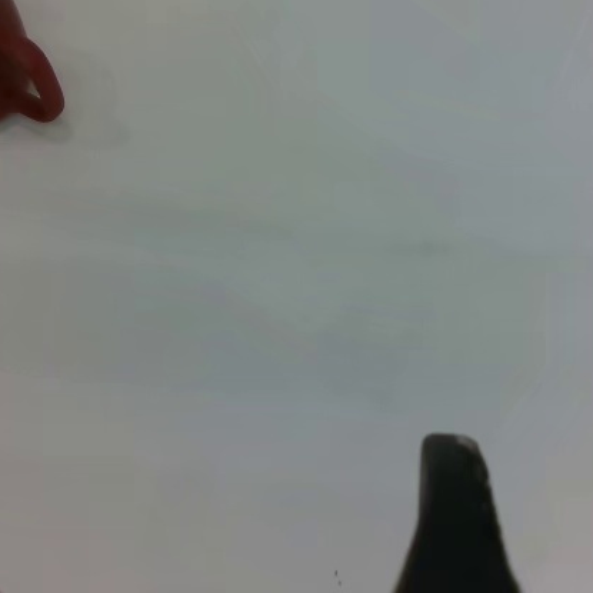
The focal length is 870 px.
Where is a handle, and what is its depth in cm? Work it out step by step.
Position in the image: (46, 106)
Opposite edges: (15, 35), (44, 121)
Size in pixels = √((44 − 15)² + (121 − 35)²) = 91 px
Actual size ≈ 5.5 cm
Depth = focal length × actual size / size in pixels = 870 × 5.5 / 91 = 52.6 cm
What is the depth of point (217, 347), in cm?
49.5
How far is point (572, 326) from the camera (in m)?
0.517
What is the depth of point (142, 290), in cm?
51.0
